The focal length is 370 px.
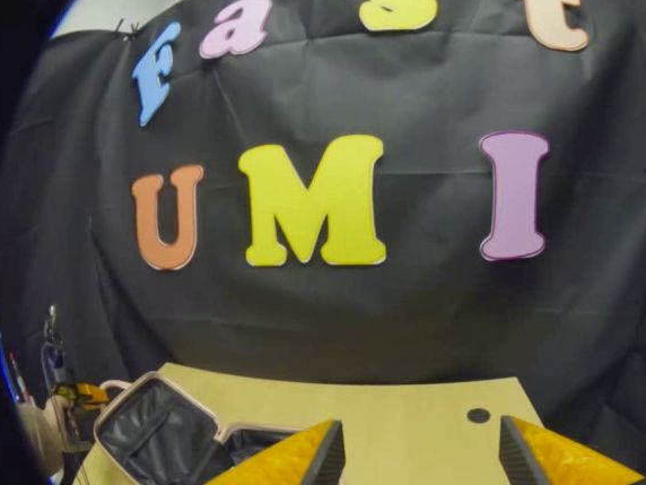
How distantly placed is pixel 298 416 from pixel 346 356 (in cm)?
20.8

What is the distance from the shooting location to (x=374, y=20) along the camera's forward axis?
2.390 feet

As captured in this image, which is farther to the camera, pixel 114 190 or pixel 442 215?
pixel 114 190

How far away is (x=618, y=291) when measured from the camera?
67.6cm

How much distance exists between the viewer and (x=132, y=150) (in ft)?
3.118

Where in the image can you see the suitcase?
(157, 435)

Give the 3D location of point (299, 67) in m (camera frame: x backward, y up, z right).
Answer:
(-0.786, 0.467, -0.079)

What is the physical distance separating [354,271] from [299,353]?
0.940 ft

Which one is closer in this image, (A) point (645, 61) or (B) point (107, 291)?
(A) point (645, 61)

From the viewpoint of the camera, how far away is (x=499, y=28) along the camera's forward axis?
66.4 cm

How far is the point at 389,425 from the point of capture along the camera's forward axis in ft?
2.323

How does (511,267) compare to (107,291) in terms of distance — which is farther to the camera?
(107,291)

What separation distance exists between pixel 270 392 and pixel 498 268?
26.46 inches

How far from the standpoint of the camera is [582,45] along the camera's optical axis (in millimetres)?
613

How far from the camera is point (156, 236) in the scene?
0.956 m

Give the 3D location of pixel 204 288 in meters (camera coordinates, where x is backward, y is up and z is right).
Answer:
(-0.943, -0.126, -0.318)

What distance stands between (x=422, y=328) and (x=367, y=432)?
0.302 meters

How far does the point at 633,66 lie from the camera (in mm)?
598
